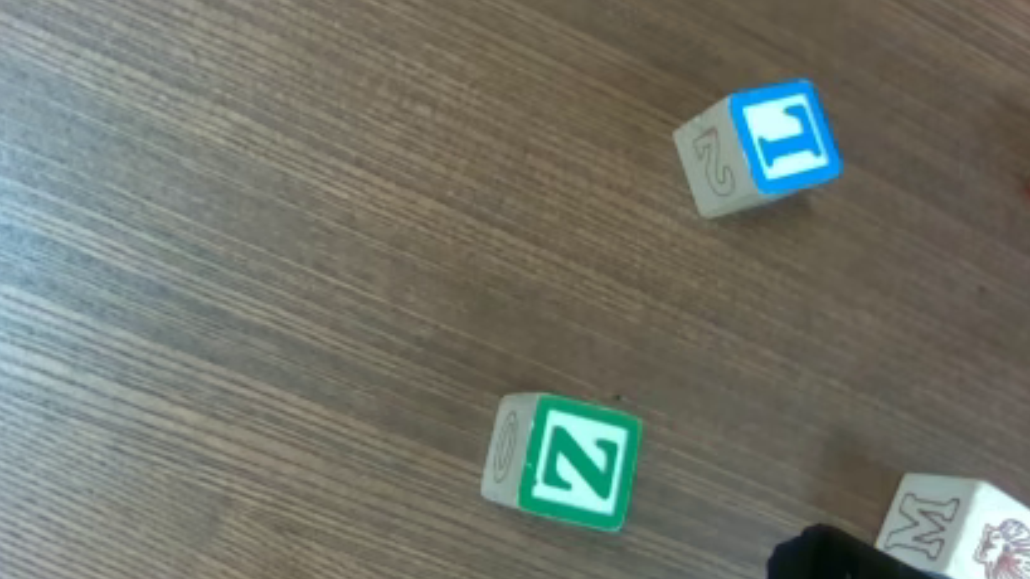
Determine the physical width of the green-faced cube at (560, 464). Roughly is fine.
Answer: 38mm.
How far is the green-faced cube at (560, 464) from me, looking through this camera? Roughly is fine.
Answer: 208mm.
